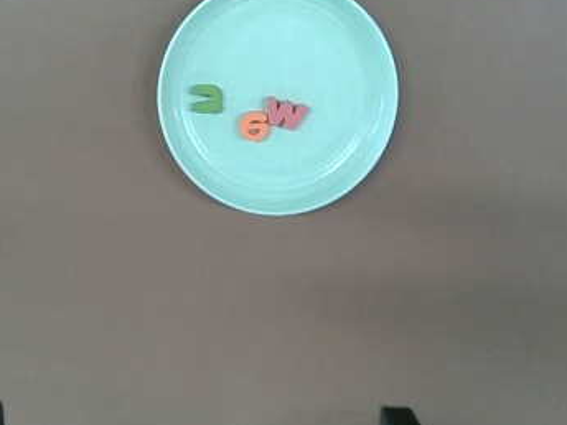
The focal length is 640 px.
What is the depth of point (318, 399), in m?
0.626
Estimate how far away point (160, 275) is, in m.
0.597
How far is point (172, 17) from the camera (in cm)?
53.7
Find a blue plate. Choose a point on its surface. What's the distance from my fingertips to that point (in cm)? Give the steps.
Where the fingertips would meet: at (197, 420), depth: about 16.4 cm
Blue plate: at (281, 37), depth: about 53.5 cm
Forward = object depth - fingertip depth = 53.5 - 16.4 = 37.1 cm
Right of the fingertips: about 4.5 cm
Down from the fingertips: about -18.7 cm
Distance = sqrt(forward^2 + right^2 + down^2) = sqrt(37.1^2 + 4.5^2 + (-18.7)^2) = 41.8 cm
